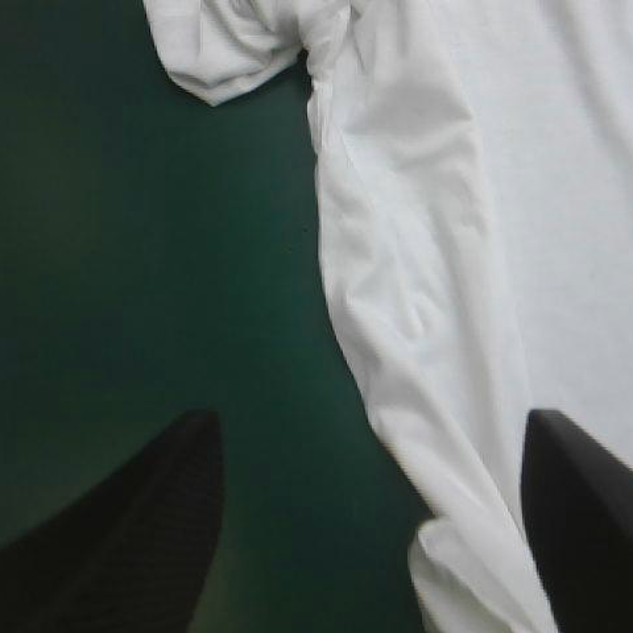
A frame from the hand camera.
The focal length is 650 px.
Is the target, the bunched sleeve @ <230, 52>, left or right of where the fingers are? left
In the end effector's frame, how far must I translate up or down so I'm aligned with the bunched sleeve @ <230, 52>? up by 6.3 cm
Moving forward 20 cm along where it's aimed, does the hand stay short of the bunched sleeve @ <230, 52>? yes
